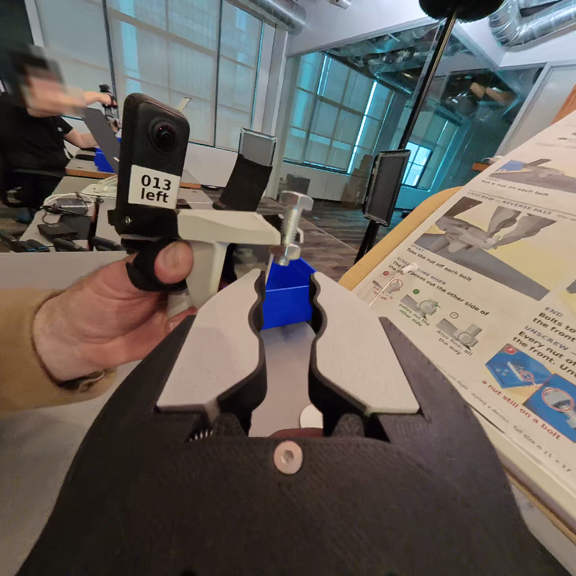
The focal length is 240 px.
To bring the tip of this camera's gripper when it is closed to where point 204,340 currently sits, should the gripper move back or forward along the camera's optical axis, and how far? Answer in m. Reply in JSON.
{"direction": "back", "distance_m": 0.062}

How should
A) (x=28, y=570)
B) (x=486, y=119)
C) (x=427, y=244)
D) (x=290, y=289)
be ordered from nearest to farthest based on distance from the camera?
(x=28, y=570), (x=427, y=244), (x=290, y=289), (x=486, y=119)

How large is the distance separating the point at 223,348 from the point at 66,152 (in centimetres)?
267.0

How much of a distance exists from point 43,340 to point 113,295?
0.07 metres

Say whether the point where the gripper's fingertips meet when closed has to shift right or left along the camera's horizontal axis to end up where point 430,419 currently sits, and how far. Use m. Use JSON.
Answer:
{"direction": "right", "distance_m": 0.035}

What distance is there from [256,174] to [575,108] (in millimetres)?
2240

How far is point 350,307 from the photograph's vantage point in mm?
100

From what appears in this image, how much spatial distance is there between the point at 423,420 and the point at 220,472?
49 mm

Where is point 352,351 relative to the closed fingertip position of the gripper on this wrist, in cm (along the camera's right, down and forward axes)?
(2.1, 2.9, -6.5)

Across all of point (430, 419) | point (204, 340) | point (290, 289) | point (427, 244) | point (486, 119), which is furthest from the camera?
point (486, 119)

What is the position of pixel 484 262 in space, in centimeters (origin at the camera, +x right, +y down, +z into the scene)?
(19.8, -2.6, 24.5)

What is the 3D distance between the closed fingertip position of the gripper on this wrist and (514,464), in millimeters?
186

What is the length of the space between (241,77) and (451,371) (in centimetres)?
575.2

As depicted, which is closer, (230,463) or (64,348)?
(230,463)

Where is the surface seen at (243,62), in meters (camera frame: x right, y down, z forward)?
(-0.791, -3.973, 4.265)

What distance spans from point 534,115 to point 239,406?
4.38m

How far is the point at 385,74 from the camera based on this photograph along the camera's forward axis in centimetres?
489.2

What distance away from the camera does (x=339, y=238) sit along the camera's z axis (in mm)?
3941

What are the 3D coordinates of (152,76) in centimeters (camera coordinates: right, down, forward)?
(-212.8, -331.3, 378.9)

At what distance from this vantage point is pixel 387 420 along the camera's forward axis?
6.1 centimetres

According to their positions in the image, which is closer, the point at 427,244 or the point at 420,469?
the point at 420,469

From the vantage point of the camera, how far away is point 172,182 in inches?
8.33

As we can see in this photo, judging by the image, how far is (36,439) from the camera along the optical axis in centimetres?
25.5

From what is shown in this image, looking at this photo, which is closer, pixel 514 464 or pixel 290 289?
pixel 514 464

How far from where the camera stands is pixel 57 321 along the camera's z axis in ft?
0.56

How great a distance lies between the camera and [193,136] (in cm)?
441.3

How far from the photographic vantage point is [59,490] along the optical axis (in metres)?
0.23
